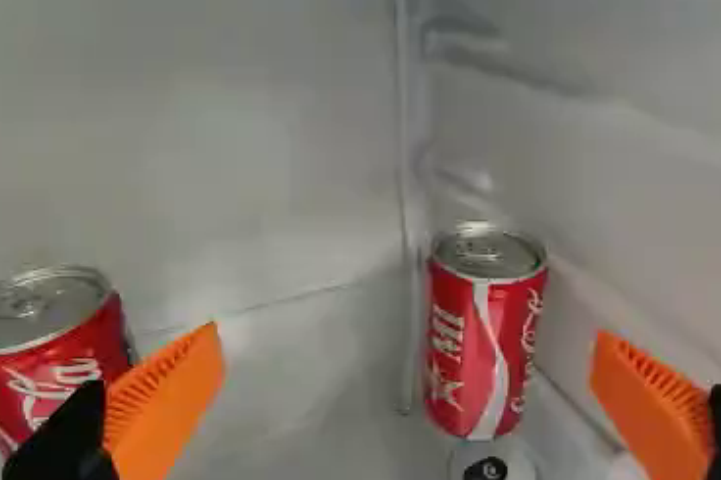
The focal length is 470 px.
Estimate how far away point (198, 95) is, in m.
0.294
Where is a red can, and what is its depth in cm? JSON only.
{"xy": [486, 269], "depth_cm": 21.1}
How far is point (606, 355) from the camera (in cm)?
17.2
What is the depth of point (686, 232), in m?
0.182
